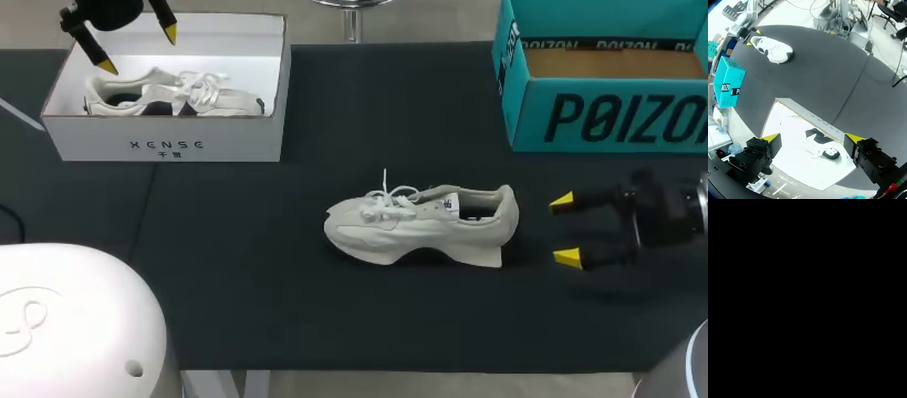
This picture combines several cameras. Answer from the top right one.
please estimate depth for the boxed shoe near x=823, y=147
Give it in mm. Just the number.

240

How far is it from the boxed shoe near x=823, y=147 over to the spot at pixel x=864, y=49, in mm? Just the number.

1259

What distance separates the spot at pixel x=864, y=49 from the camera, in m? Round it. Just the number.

0.86

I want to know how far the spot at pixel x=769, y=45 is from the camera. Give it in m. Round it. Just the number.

0.32

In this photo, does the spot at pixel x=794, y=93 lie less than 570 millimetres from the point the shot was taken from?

Yep

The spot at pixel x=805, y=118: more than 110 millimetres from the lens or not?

Yep

